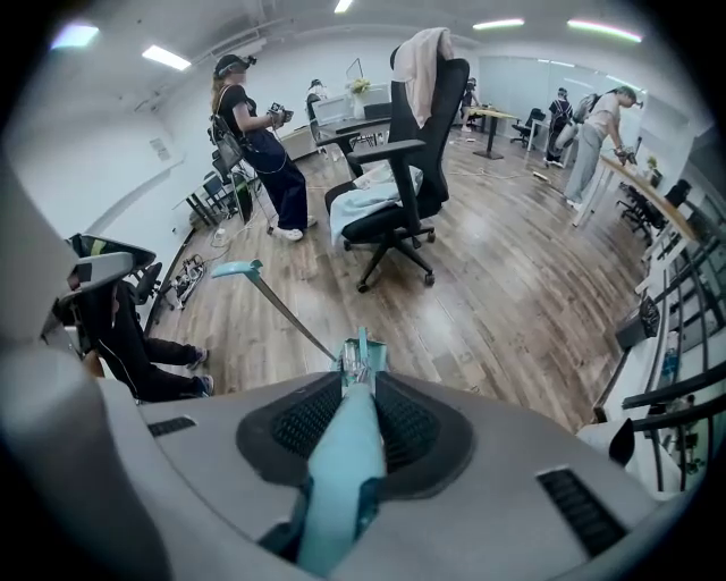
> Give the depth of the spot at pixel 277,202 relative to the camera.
The depth is 130.4cm.
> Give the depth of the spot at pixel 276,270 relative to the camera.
The depth is 134.6cm.
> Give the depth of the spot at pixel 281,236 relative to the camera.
The depth is 158.2cm.
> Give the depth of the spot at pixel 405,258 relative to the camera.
The depth is 112.2cm.
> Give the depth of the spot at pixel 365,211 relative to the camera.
The depth is 66.0cm.
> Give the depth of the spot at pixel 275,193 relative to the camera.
The depth is 122.2cm.
